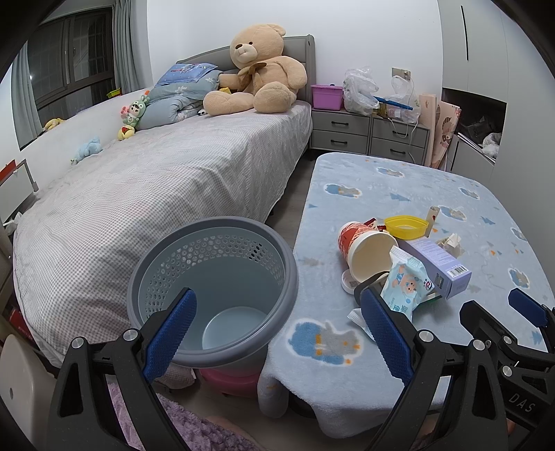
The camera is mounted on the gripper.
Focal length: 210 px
Question: Is the spot at pixel (170, 261) nearer to the camera than the spot at pixel (130, 170), or the other way round?
Answer: the spot at pixel (170, 261)

Question: From where this photo was taken, how far away is the spot at pixel (191, 76)? A rough figure will do. Say it as you would aloud.
Answer: one hundred nineteen centimetres

Question: What's the range from the camera to the spot at pixel (446, 322)? A rough figure will do. Say it as you would aloud.
Answer: twenty-one centimetres

